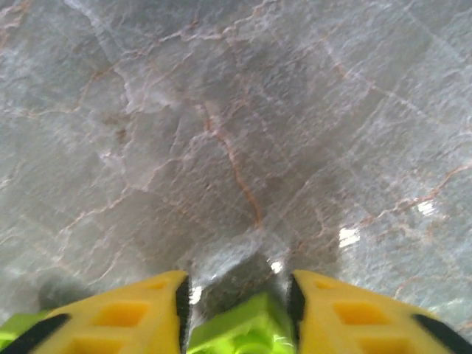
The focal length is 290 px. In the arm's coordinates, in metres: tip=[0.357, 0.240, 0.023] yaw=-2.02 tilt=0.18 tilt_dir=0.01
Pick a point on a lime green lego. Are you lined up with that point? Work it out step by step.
Lime green lego: pixel (240, 327)
Spot straight below the gripper: (241, 273)
Offset right in the image ~ 0.001 m
Offset up in the image ~ -0.009 m
Image right, in the arm's axes = (cos(yaw), sin(yaw)) = (cos(-2.02), sin(-2.02)) = (-0.434, -0.901)
Image up, in the arm's axes = (-sin(yaw), cos(yaw)) = (0.901, -0.434)
Move = offset right * image right + offset up * image up = 0.001 * (-0.434, -0.901) + (-0.009) * (0.901, -0.434) = (-0.009, 0.003) m
Target = tip + move = (0.357, 0.240) + (-0.009, 0.003) = (0.348, 0.243) m
Length of the move = sqrt((-0.009)**2 + 0.003**2) = 0.009 m
Lined up (within 0.02 m)? 0.009 < 0.02, so yes
